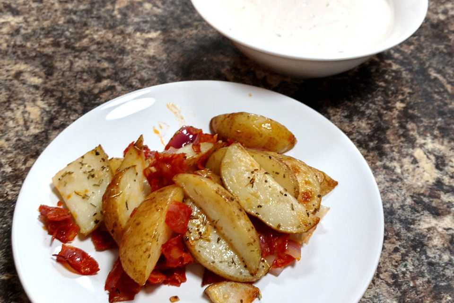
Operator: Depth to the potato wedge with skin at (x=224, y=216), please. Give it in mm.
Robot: 403 mm
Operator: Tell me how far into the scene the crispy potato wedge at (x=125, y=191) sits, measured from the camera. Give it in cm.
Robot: 41.4 cm
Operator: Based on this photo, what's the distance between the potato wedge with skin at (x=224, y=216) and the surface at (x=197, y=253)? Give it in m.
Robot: 0.027 m
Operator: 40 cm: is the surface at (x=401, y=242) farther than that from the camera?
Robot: Yes
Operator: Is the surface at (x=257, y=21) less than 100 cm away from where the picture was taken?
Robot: Yes
